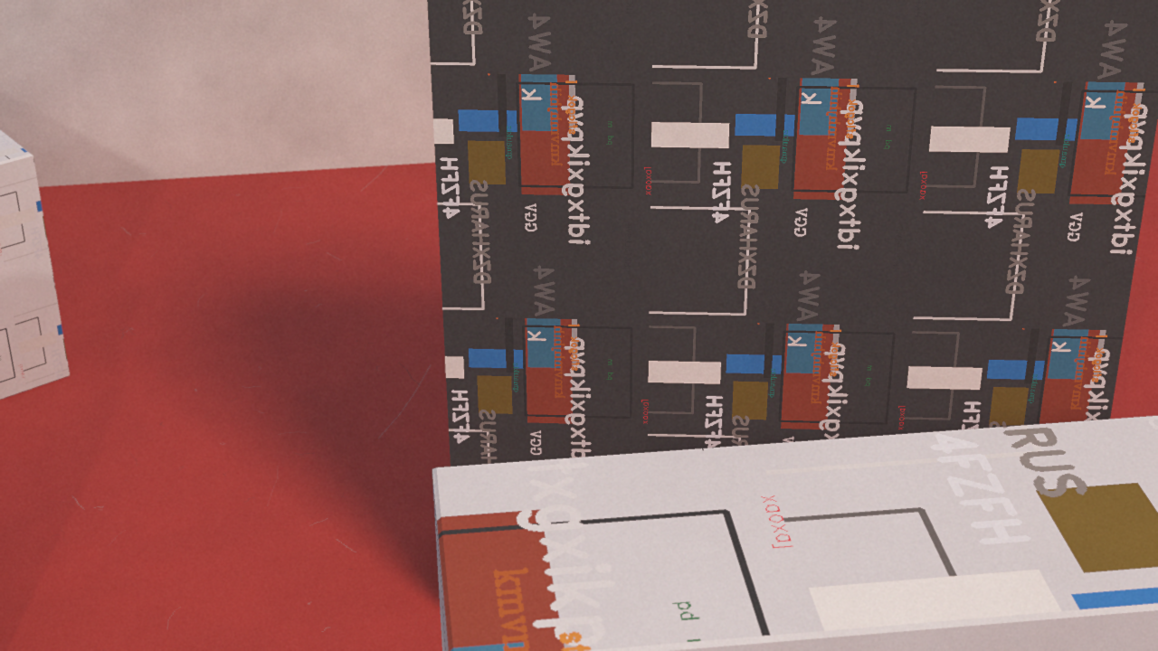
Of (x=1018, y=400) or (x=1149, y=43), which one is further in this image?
(x=1018, y=400)

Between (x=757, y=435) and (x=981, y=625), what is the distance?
27.7cm

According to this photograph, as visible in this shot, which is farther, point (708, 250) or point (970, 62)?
point (708, 250)

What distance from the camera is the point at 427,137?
94.5 cm

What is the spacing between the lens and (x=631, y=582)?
0.314 m

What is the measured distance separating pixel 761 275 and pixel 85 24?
1.530 ft

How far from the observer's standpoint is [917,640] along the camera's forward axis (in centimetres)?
30.5

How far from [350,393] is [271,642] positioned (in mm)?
158

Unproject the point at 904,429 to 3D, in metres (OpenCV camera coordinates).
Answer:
(0.101, 0.032, 0.577)

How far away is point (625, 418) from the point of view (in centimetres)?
58.1

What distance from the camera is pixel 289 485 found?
698 millimetres

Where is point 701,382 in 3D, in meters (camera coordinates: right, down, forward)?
(0.038, 0.017, 0.573)

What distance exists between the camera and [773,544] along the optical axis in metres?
0.324

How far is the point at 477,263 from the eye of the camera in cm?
55.7

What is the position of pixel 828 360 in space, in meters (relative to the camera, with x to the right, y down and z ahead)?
(0.076, 0.011, 0.567)

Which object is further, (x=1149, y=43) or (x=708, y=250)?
(x=708, y=250)

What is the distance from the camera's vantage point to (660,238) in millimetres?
549

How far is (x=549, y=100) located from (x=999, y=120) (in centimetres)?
12.8

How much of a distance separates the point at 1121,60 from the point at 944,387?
0.114 meters

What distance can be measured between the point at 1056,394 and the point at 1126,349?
230 mm

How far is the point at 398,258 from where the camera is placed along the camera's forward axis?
0.860 metres
